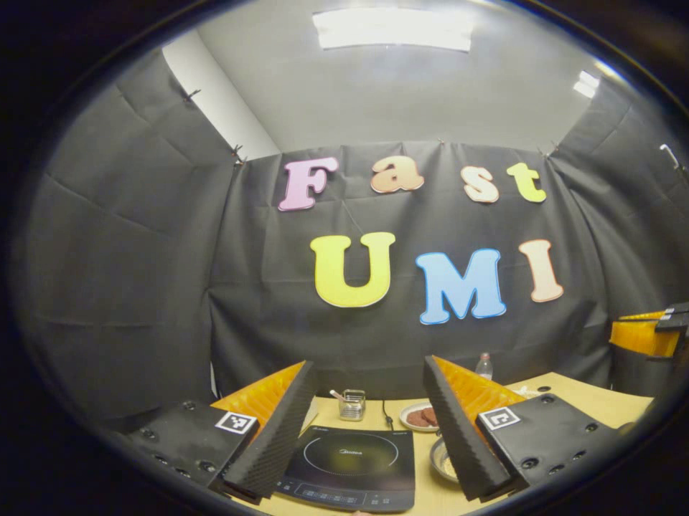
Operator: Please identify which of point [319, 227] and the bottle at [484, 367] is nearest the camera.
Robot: The bottle at [484, 367].
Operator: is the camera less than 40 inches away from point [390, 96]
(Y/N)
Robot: N.
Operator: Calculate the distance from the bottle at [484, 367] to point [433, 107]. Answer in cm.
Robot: 287 centimetres.
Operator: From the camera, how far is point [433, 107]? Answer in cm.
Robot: 200 centimetres.
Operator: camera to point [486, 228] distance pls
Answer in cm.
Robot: 90 centimetres.
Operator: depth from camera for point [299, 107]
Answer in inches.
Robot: 91 inches.
